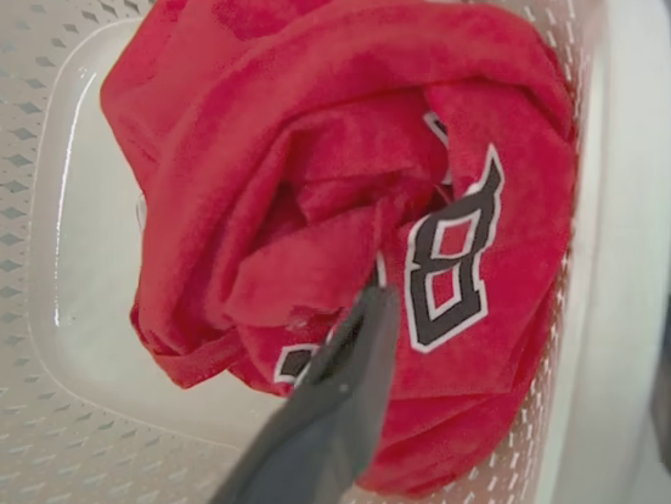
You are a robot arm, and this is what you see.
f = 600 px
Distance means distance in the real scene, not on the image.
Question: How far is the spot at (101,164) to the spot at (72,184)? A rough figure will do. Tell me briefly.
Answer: Looks like 0.02 meters.

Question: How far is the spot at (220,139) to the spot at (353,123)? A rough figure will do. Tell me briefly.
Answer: Looks like 0.04 meters.

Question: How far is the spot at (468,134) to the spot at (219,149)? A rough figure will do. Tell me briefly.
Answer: Looks like 0.07 meters.

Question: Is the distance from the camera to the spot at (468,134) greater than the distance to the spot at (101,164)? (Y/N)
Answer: N.

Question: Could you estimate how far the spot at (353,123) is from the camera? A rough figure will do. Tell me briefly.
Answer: The depth is 0.17 meters.

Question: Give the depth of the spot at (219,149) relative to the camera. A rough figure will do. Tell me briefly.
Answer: The depth is 0.18 meters.

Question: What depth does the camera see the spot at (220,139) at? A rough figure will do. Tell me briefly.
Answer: About 0.18 meters.

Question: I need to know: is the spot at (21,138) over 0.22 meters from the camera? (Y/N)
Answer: Y.

